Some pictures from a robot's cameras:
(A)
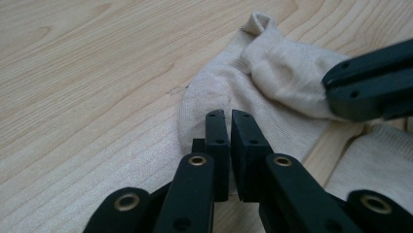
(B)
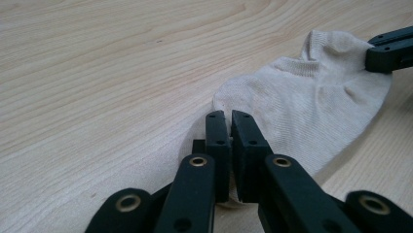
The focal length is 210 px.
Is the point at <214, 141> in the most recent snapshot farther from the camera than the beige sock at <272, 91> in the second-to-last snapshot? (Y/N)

N

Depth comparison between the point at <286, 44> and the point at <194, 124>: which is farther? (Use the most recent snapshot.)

the point at <286, 44>

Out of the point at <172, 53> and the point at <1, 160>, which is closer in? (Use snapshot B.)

the point at <1, 160>

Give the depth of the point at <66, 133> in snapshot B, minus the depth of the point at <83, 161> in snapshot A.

0.026m

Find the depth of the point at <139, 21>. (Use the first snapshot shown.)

0.169m

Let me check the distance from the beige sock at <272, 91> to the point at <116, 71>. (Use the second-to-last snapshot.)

0.100m

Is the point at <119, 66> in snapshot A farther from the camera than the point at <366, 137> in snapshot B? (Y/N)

N

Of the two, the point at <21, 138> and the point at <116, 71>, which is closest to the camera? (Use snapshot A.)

the point at <21, 138>

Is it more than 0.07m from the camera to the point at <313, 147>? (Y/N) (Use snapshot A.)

Y

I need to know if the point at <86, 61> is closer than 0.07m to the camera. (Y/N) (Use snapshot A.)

N

